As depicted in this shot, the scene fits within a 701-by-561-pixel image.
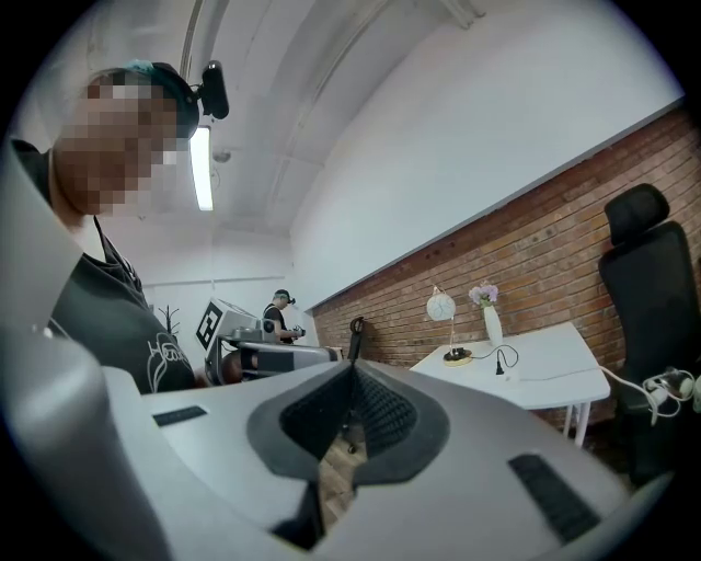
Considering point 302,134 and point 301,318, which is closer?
point 302,134

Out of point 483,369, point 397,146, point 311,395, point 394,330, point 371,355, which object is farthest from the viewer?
point 371,355

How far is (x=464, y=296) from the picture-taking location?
91.4cm

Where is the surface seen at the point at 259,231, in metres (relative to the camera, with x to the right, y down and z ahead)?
(-1.822, -0.946, 2.911)

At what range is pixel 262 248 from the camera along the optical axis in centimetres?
289.2

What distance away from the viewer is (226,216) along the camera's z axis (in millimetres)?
2352

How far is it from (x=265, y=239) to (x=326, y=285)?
1.871 meters

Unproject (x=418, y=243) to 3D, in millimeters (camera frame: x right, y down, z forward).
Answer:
(429, -235, 1011)

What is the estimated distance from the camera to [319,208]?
2.098 meters

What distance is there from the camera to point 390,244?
3.945 ft

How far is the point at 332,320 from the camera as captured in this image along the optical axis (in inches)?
91.36

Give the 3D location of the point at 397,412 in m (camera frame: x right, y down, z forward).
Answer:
(0.020, 0.060, 0.062)

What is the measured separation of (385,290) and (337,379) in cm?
142.2

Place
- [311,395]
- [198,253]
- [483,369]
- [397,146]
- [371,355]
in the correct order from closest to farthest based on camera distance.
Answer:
[311,395], [483,369], [397,146], [371,355], [198,253]

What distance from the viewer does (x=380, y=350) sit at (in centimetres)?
154.3

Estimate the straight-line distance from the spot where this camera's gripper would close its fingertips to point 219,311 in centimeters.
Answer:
16.7

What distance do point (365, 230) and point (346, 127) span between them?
1361 mm

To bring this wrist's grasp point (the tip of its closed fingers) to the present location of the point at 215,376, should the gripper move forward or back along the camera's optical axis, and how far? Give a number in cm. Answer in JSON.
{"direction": "forward", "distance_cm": 2.3}

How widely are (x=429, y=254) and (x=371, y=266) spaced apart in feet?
1.580

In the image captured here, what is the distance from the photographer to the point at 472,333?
87.1cm

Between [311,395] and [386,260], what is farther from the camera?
[386,260]

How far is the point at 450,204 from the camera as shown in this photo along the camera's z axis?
81.6 cm

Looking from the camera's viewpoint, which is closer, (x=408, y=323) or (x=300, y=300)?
(x=408, y=323)

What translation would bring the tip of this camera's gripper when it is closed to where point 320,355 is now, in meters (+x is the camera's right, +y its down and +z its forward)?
(-0.024, 0.020, 0.043)

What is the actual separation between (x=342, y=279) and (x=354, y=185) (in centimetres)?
97.2

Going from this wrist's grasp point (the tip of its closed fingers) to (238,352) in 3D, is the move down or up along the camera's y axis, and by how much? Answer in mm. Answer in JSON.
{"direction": "down", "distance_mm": 27}

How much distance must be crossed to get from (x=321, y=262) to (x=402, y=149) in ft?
5.080
